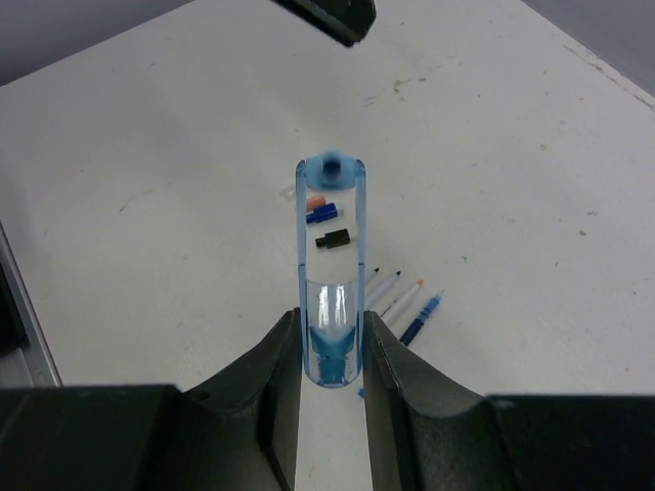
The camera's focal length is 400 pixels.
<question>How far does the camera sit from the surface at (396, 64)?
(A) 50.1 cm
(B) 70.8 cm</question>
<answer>A</answer>
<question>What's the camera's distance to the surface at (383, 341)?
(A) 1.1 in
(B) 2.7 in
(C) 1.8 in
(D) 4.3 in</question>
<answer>D</answer>
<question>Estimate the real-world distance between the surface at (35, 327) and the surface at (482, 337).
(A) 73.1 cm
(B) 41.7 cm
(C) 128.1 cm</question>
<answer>B</answer>
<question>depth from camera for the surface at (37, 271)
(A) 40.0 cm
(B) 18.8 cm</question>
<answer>A</answer>
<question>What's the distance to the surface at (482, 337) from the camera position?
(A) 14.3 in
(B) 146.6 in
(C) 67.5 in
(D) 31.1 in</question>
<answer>A</answer>
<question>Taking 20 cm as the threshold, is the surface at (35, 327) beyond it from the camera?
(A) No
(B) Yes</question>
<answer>B</answer>
